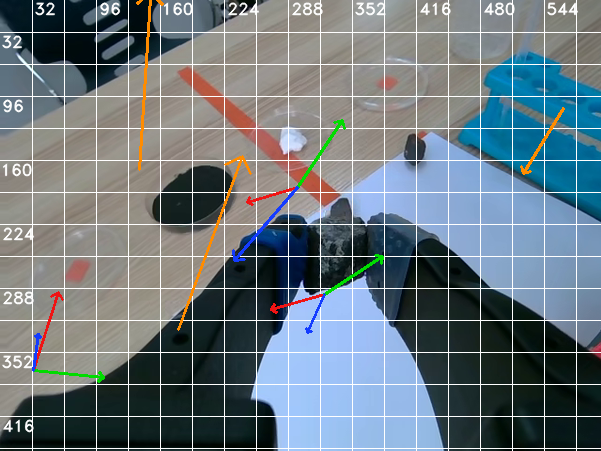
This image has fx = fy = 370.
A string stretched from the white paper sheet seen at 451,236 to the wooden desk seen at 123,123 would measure 40.5 cm.
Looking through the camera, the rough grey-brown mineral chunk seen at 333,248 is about 13.7 cm away.
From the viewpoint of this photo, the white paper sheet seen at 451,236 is 30.0 cm away.
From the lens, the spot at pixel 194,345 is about 7.5 cm away.
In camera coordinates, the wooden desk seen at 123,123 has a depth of 45.9 cm.
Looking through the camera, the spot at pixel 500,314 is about 8.0 cm away.
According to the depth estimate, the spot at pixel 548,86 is 29.0 cm from the camera.
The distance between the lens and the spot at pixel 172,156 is 41.0 cm.
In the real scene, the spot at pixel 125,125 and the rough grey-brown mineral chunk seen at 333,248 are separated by 42.0 cm, point to point.
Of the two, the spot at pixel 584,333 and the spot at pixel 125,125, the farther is the spot at pixel 125,125.
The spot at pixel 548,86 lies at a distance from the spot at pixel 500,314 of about 29.1 cm.
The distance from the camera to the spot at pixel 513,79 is 29.2 cm.
